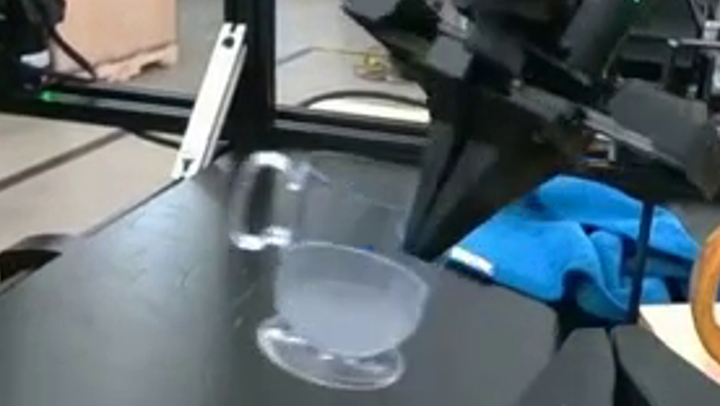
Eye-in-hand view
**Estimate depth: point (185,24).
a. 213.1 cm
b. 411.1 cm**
b. 411.1 cm

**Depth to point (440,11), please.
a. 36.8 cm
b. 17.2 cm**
a. 36.8 cm

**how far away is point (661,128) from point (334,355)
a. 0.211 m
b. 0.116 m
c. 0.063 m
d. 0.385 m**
a. 0.211 m

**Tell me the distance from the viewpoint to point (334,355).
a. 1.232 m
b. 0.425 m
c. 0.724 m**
b. 0.425 m

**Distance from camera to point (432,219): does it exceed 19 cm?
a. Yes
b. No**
a. Yes

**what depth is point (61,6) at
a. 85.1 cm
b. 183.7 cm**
a. 85.1 cm

